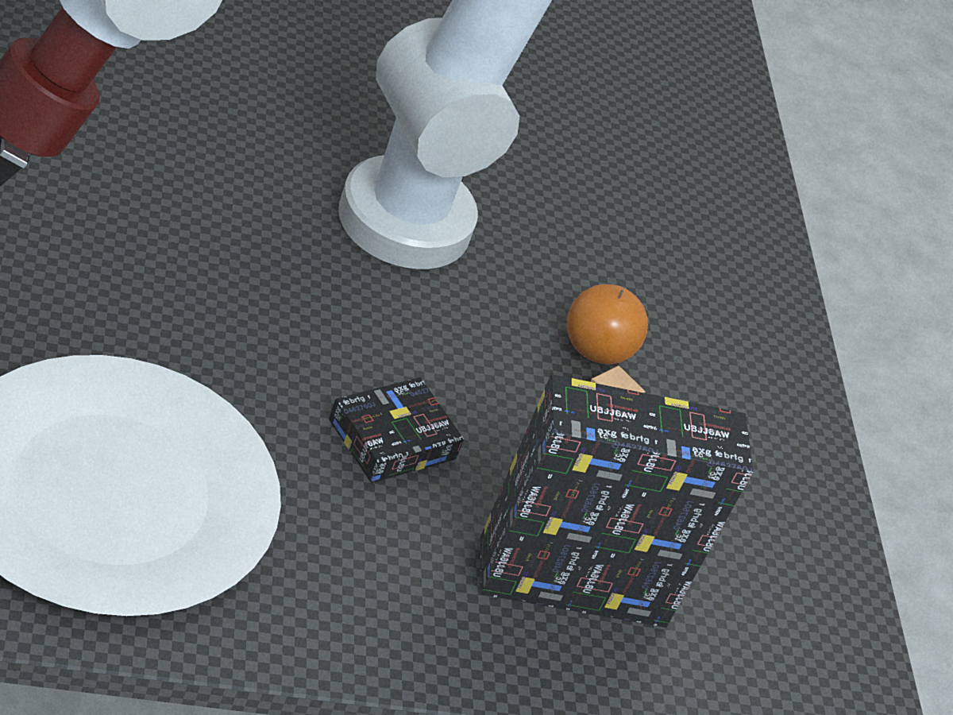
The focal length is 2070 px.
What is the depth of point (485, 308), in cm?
189.2
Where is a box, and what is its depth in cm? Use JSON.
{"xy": [395, 429], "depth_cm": 171.5}
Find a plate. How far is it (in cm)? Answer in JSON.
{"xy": [128, 486], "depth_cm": 162.4}
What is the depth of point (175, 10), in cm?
158.0
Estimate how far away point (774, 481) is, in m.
1.837
